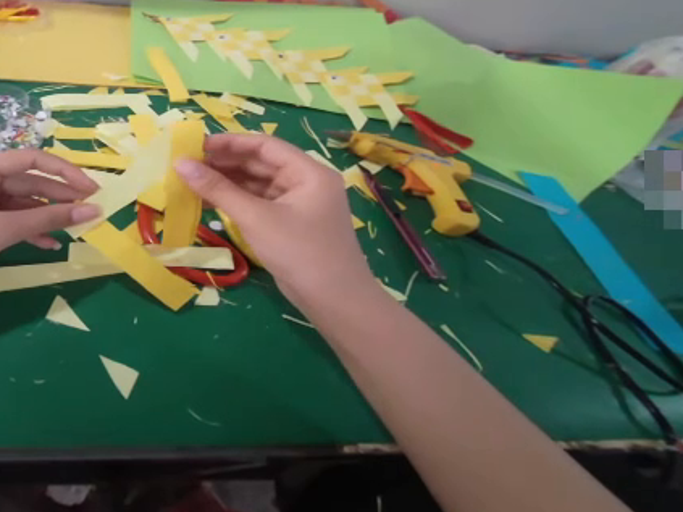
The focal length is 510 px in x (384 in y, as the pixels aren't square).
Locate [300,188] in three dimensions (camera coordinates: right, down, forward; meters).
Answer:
(-0.015, -0.042, 0.271)

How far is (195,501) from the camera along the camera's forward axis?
0.930 meters

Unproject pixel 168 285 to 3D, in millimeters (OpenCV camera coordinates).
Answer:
(-91, 28, 302)

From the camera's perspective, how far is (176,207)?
0.942 ft

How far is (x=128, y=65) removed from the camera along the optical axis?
43.7 centimetres

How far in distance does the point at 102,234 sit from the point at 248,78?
12.81 inches

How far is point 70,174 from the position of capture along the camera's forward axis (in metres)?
0.237

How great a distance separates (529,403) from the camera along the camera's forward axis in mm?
419

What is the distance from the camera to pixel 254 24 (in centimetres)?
55.5

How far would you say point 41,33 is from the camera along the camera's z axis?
1.359ft

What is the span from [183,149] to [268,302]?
0.147 metres

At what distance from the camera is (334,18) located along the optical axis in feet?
2.002

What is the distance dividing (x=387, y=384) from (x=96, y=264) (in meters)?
0.162

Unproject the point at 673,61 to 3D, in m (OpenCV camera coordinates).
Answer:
(0.294, -0.248, 0.621)

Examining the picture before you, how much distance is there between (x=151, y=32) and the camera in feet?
1.573
